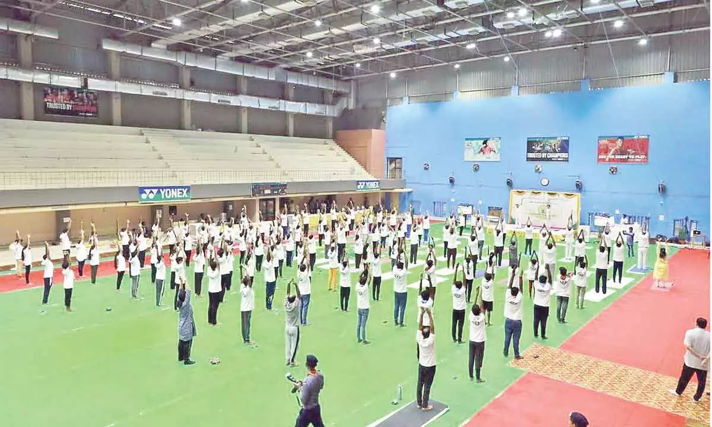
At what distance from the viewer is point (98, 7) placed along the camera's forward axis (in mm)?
22719

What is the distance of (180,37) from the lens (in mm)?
25953

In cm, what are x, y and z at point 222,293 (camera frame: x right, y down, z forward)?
(-348, 209, 1288)

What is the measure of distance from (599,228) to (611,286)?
12160mm

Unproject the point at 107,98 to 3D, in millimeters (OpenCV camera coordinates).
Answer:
(-14275, -6618, 28375)

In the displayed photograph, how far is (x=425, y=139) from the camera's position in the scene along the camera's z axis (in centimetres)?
3581

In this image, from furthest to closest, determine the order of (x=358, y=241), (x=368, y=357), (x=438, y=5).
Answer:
(x=438, y=5) → (x=358, y=241) → (x=368, y=357)

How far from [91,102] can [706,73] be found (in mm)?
32954

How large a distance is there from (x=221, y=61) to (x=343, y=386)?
26794 mm

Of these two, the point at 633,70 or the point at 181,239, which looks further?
the point at 633,70

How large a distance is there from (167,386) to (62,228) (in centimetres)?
1812

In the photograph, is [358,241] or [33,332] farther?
[358,241]

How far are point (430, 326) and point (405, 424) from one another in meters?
1.53

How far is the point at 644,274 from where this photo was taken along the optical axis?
17906 mm

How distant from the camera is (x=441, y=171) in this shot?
3519 cm

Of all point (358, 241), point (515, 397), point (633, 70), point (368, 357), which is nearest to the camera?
point (515, 397)

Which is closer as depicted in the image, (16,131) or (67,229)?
(67,229)

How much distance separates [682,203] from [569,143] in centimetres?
669

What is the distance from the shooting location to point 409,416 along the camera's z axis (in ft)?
25.5

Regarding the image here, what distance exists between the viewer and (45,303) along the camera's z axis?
13.8 m

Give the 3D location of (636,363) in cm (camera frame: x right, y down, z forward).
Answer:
(574, 306, 1010)

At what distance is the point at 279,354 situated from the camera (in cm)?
1031

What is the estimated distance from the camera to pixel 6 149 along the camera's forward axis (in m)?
22.3
